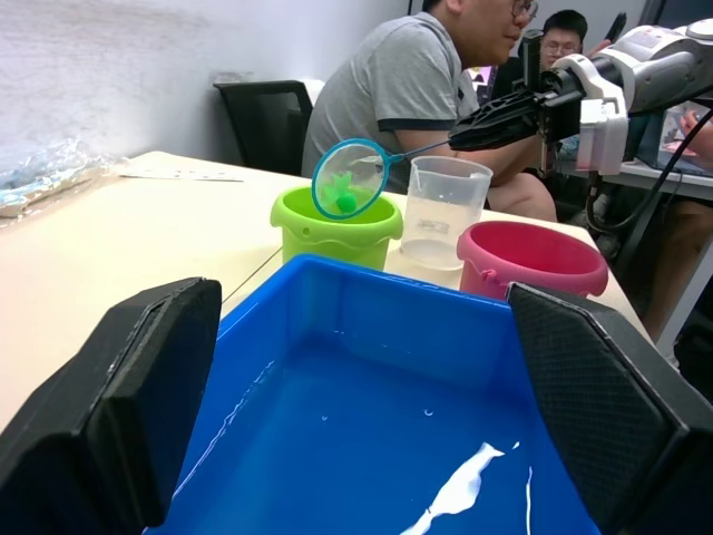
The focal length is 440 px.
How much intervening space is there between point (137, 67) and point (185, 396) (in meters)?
0.92

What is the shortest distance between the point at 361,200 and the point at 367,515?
258mm

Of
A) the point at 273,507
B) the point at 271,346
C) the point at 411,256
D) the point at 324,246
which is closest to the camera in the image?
the point at 273,507

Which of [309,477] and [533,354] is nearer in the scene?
[533,354]

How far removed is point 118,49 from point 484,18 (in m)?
0.74

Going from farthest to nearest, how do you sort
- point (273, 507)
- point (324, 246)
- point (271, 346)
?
point (324, 246) → point (271, 346) → point (273, 507)

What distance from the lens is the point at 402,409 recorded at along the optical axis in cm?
29.0

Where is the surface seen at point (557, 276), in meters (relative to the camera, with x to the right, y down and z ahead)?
(0.144, 0.006, 0.300)

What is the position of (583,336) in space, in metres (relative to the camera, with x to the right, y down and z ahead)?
(0.039, 0.011, 0.072)

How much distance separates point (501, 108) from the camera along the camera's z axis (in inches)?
14.30

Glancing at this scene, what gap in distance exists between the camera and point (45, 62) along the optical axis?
25.23 inches

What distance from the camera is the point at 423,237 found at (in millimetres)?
528

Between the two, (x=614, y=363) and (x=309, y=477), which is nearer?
(x=614, y=363)

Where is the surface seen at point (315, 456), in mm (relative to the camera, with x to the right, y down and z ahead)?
(-19, 107, 249)

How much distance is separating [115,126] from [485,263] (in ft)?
2.41

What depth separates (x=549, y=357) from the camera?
0.272 feet

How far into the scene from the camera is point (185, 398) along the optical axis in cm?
7.6

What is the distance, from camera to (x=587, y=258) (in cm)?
36.5

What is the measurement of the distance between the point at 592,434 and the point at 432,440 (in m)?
0.21

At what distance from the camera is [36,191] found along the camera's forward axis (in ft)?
1.88

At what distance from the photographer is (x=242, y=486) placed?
0.743 feet

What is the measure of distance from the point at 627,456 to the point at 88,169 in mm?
766

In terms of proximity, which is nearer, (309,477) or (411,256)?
(309,477)
